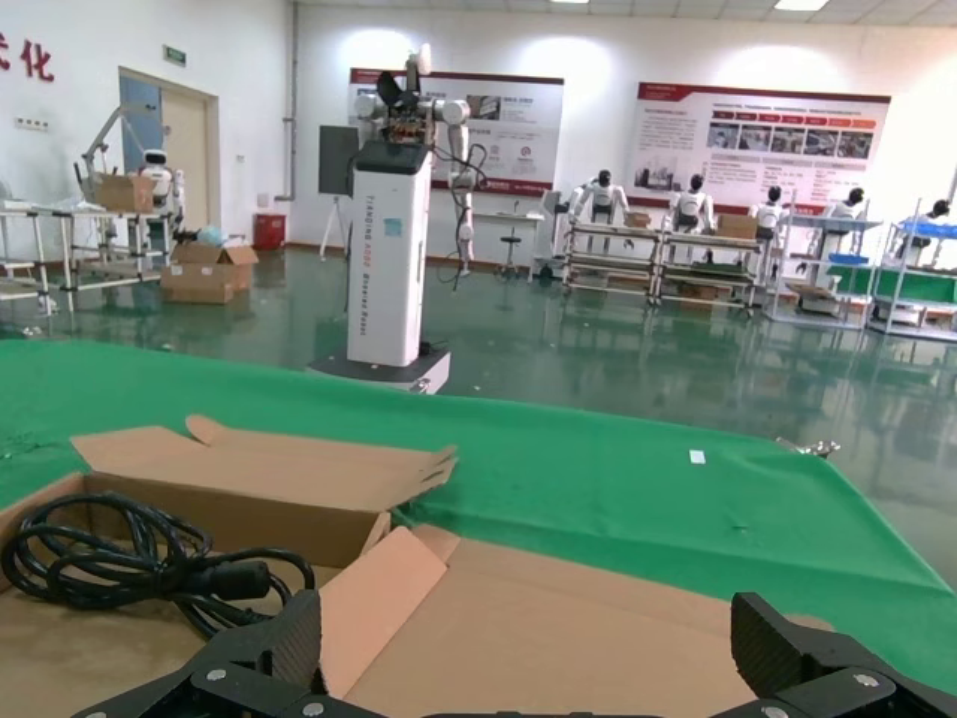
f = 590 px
Not the length, the width: how wide is the box at 121,193? In meters, please. Roughly is fine. -> 0.3
What's the 3D distance the small green sign at 174,56 to the box at 121,193? In meters, please. Roughly is fine. -> 1.9
